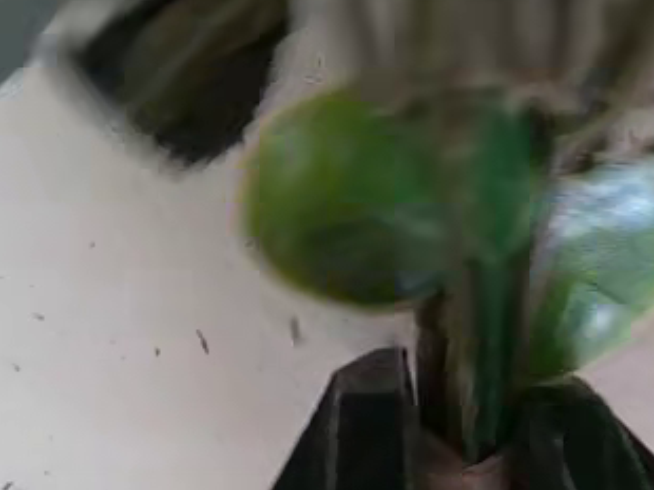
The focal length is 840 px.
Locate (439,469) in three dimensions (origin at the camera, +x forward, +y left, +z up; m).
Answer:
(0.086, -0.012, -0.024)

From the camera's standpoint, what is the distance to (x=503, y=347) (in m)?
0.084

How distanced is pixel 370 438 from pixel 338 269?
1.9cm

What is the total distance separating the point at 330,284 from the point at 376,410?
0.049ft

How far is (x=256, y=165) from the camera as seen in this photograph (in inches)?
3.71

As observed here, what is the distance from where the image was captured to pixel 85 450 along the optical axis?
12.5 cm

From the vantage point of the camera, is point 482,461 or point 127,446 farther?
point 127,446

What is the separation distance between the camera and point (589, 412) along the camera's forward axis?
3.24 inches

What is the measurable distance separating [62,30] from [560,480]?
0.229 ft

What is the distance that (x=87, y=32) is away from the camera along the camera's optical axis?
0.303 feet

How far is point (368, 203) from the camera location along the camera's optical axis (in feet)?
0.281

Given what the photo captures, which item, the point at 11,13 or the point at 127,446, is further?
the point at 127,446

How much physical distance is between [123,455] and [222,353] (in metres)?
0.024

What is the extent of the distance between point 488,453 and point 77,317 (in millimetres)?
63

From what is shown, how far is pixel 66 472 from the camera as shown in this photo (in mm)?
126

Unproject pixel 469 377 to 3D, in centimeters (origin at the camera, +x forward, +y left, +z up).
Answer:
(8.4, -1.5, -1.4)

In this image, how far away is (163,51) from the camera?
89 millimetres

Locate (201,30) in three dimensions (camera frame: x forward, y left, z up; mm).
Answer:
(89, 13, 22)

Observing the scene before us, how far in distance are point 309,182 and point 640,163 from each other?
0.035 metres

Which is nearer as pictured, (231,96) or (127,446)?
(231,96)

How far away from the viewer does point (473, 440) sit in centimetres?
8.5
